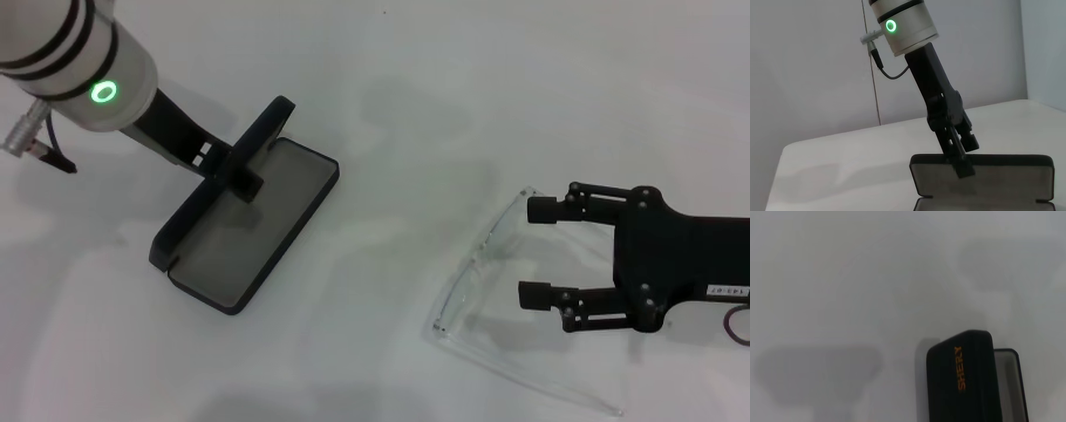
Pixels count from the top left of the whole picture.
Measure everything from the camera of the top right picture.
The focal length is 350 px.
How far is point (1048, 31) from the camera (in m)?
0.738
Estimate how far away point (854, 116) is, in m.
0.796
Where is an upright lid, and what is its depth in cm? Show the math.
Position in the image: (984, 174)
Endpoints: (914, 181), (1053, 182)
Span in pixels = √((1053 - 914)² + (182 - 181)²) = 139 px
Physical span ≈ 16.0 cm
Distance = focal length × physical span / span in pixels = 350 × 16.0 / 139 = 40.3 cm
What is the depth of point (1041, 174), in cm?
38.6
